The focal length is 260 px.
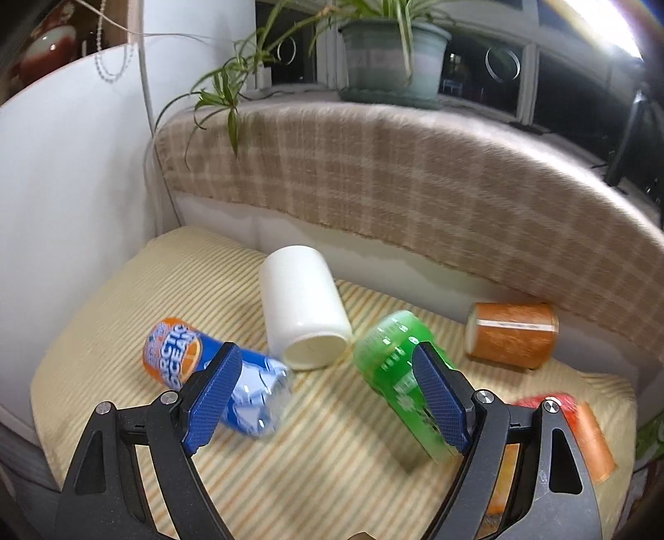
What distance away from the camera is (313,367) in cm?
21.3

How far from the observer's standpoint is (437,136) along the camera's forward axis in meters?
0.16

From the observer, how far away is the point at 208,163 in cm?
30.3

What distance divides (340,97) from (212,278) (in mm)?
286

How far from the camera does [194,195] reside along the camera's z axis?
36.9cm

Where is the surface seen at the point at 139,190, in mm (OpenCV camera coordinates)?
(-345, -158, 356)

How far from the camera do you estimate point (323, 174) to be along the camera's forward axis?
23.8 centimetres

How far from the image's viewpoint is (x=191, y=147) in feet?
0.98

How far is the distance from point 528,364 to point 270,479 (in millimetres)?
243

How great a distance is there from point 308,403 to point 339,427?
0.110ft

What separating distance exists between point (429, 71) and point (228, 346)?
13.15 inches

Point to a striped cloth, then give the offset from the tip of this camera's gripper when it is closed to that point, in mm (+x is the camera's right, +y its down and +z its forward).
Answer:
[316,478], offset (-10, 115, 19)

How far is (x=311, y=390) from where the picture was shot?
204 millimetres

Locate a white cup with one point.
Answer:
(305, 308)

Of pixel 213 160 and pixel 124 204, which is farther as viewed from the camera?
pixel 124 204

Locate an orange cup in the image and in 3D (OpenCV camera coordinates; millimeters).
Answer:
[512, 334], at (161, 51, 176)

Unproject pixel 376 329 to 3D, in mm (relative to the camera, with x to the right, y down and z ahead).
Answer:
(36, 38, 180)

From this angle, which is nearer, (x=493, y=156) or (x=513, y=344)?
(x=493, y=156)

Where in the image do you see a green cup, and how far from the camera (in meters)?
(399, 373), 0.160 meters

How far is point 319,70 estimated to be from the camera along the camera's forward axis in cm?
70.3

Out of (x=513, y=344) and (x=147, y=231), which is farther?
(x=147, y=231)
